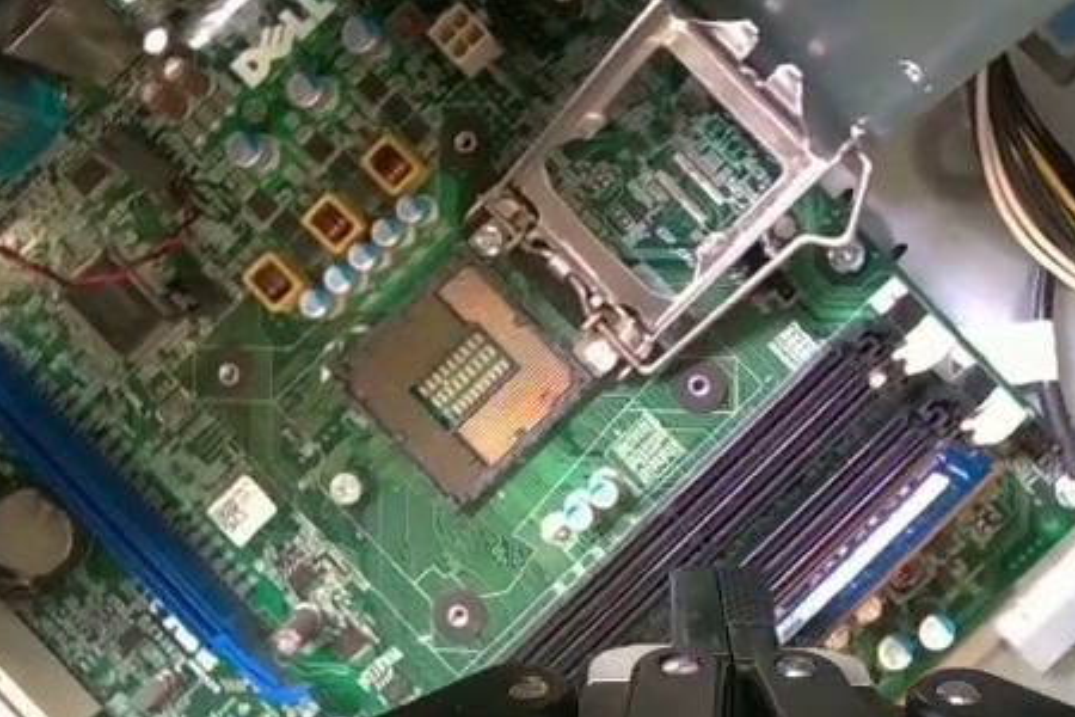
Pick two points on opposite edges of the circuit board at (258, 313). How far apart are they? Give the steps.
Physical size ≈ 15.5 cm
Endpoints: (72, 119), (543, 611)
Size in the image = √((543 − 72)² + (611 − 119)²) = 681 px
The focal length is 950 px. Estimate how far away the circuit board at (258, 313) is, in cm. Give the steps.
Depth = focal length × physical size ÷ size in the image = 950 × 15.5 ÷ 681 = 21.6 cm
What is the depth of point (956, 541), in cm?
20.9
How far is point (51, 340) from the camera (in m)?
0.215
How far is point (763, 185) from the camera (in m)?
0.209
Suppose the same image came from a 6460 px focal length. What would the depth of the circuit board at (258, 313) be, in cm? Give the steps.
Depth = focal length × physical size ÷ size in the image = 6460 × 15.5 ÷ 681 = 147.0 cm
